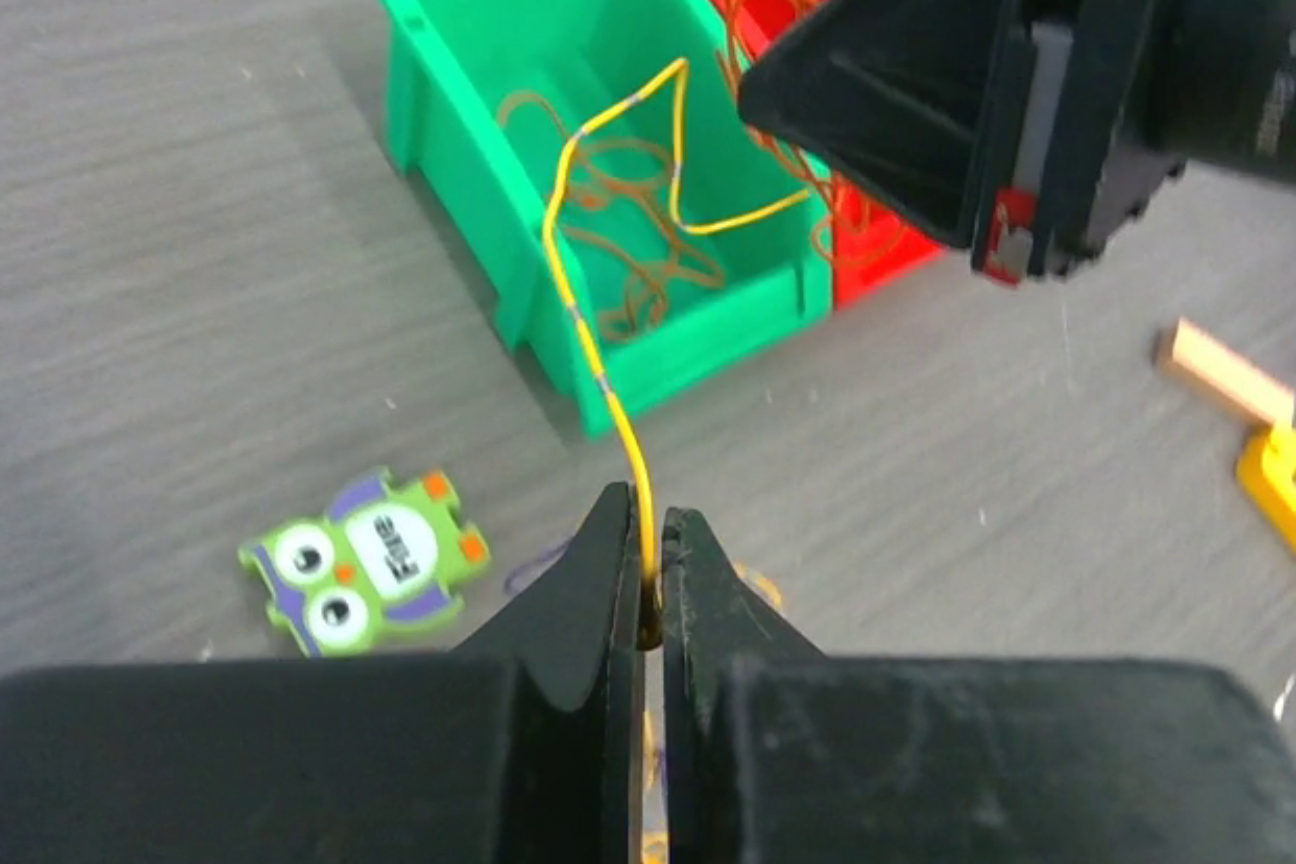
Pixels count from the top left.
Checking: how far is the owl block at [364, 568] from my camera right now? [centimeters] 29.0 centimeters, roughly.
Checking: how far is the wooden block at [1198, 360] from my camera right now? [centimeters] 45.6 centimeters, roughly.
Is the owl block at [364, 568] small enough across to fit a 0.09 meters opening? Yep.
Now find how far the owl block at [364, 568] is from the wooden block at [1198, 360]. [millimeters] Approximately 410 millimeters.
